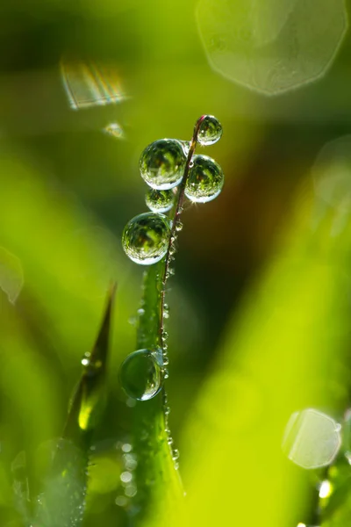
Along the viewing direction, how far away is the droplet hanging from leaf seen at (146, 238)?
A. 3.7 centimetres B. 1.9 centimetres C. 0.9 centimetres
A. 3.7 centimetres
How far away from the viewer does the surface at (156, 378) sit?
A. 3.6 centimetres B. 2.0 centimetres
A. 3.6 centimetres
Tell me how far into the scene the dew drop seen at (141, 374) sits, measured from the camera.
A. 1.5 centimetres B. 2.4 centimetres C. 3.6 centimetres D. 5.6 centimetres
C. 3.6 centimetres
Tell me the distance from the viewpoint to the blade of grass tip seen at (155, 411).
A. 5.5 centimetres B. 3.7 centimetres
B. 3.7 centimetres
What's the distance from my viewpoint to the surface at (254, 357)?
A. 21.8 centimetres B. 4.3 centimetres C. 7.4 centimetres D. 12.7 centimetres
B. 4.3 centimetres
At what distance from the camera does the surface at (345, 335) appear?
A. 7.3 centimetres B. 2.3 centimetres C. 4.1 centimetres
C. 4.1 centimetres
